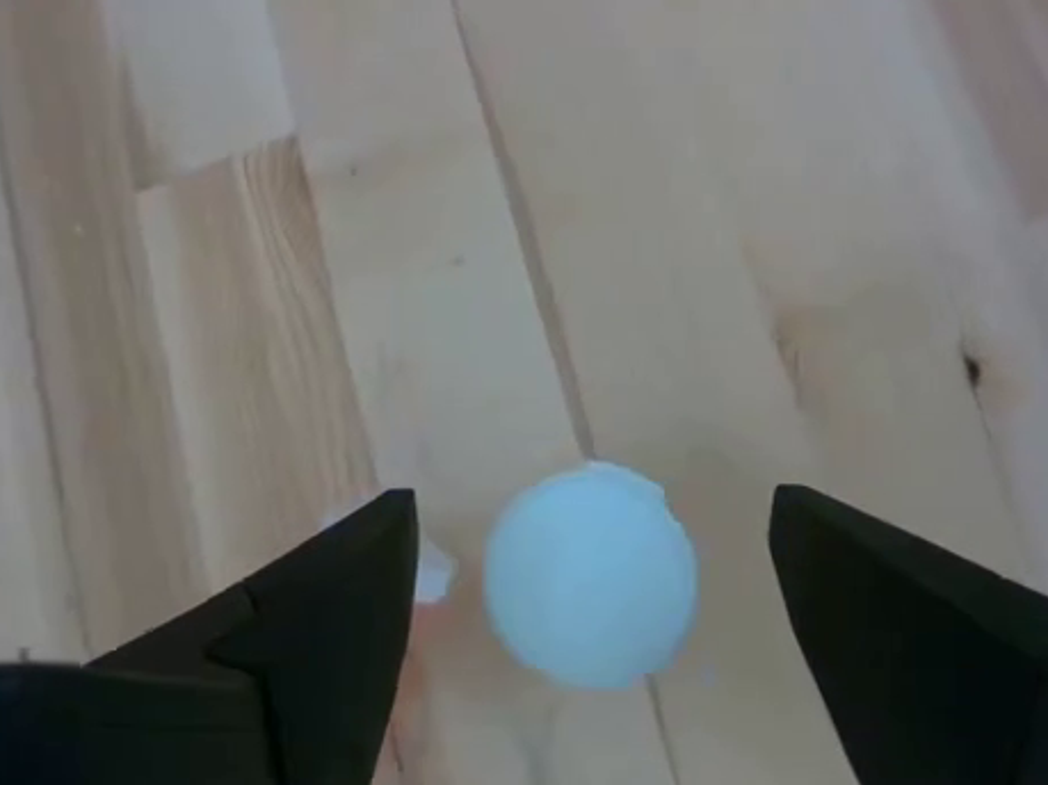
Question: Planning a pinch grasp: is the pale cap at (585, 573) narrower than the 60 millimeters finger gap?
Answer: yes

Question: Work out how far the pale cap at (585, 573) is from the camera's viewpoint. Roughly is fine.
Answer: Estimated at 8 centimeters.

